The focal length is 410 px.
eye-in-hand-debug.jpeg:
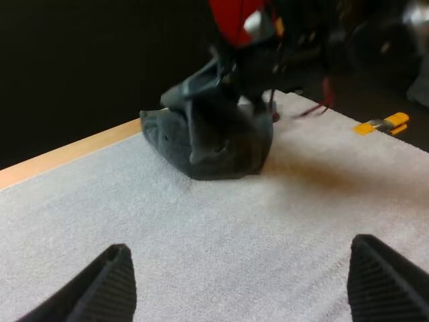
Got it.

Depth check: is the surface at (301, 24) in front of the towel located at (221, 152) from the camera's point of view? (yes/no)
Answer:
yes
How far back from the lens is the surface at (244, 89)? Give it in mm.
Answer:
Roughly 470 millimeters from the viewpoint.
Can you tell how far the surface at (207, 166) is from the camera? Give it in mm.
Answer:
Its depth is about 618 millimeters.
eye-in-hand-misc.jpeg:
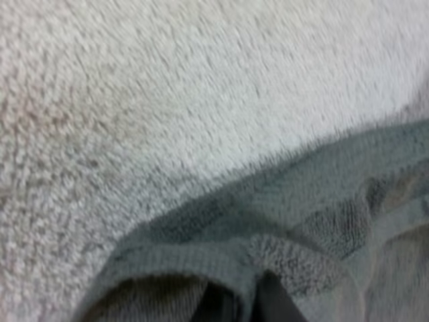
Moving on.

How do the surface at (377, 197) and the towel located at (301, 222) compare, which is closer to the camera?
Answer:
The nearer one is the towel located at (301, 222).
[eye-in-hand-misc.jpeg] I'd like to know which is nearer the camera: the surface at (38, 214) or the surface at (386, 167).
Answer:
Should be the surface at (38, 214).
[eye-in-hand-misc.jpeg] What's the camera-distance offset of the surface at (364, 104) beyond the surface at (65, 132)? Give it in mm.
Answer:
Close to 95 millimeters.
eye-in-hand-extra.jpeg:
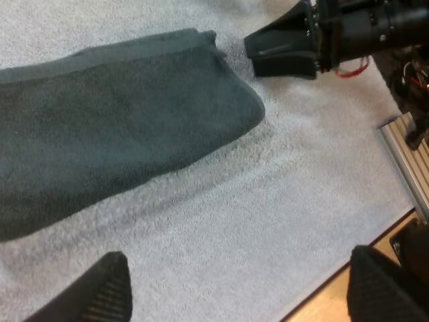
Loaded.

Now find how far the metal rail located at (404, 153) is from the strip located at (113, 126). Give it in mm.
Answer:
approx 424 millimeters
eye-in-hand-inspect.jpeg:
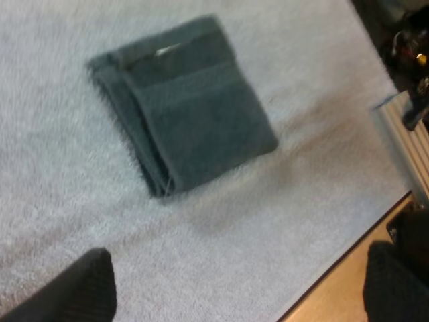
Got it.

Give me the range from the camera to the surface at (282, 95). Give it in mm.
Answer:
482 millimeters, roughly.
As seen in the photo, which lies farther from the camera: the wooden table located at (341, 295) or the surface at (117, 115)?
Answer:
The wooden table located at (341, 295) is further away.
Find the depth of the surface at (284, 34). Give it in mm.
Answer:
512 millimeters from the camera.
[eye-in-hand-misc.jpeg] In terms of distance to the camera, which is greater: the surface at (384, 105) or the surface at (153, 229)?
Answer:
Farther: the surface at (384, 105)
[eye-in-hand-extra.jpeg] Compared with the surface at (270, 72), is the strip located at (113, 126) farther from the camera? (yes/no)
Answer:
no
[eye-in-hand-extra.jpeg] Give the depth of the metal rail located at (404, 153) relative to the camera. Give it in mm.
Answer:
About 595 millimeters.
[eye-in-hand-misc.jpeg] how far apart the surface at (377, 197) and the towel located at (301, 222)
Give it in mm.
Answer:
I get 50 millimeters.
